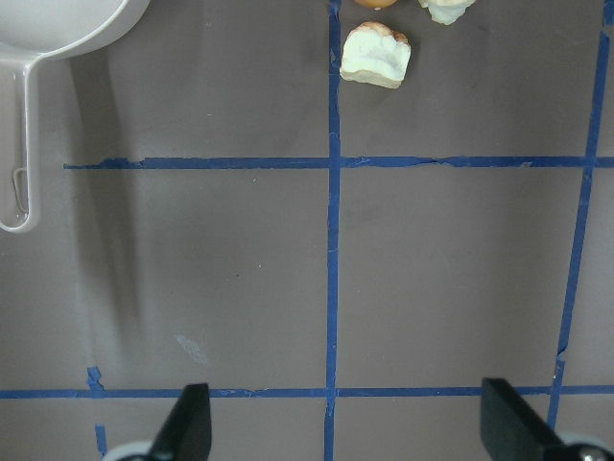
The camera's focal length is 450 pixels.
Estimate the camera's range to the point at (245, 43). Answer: 0.388 m
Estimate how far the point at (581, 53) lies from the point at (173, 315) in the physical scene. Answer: 0.450 m
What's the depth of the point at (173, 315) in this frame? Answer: 0.446 m
